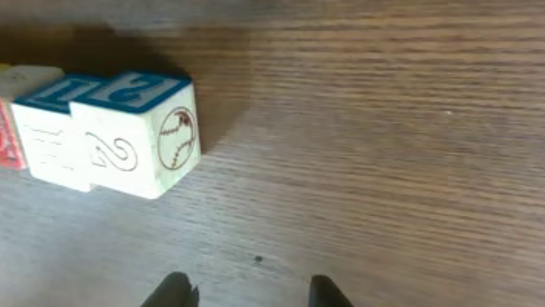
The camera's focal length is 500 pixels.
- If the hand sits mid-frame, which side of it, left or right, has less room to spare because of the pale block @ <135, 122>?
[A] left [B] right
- A
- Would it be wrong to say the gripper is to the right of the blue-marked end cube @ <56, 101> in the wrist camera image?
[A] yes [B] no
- B
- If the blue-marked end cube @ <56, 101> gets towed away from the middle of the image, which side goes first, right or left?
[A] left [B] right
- A
